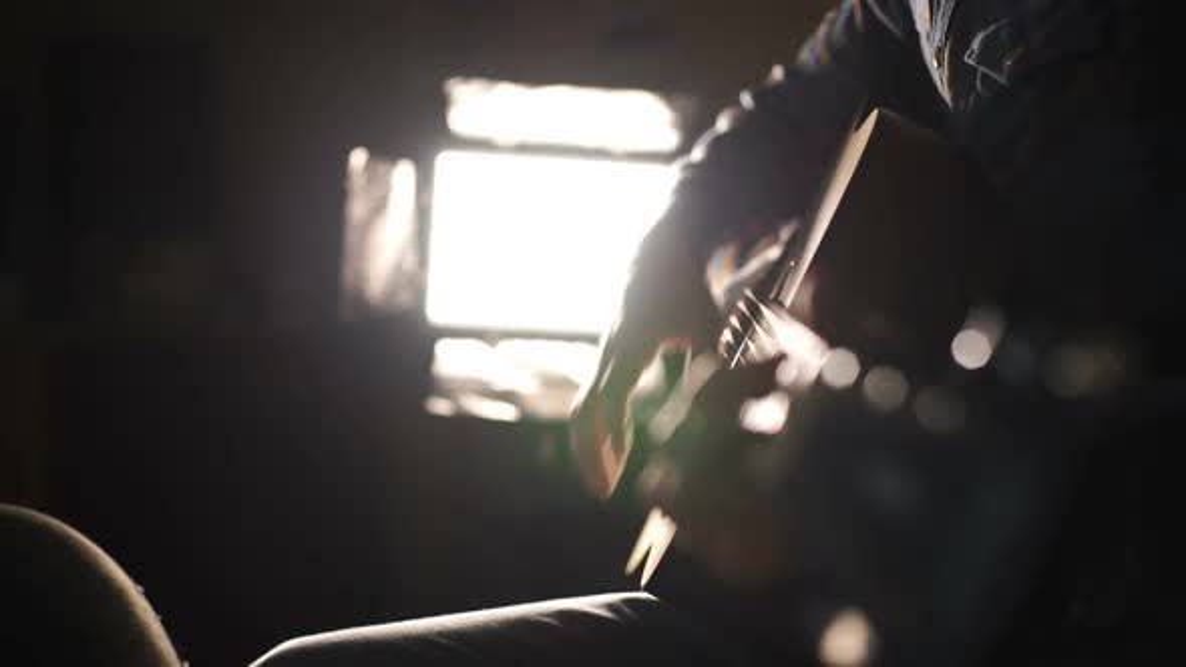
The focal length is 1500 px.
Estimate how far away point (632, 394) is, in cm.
149.9
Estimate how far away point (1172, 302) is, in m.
1.027
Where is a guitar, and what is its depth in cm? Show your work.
Location: (867, 270)
Endpoints: (626, 567), (963, 157)
Size in the image = √((963 − 626)² + (567 − 157)²) = 531 px
Real size ≈ 42.0 cm
Distance = focal length × real size ÷ size in the image = 1500 × 42.0 ÷ 531 = 118.6 cm
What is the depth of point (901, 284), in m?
1.157
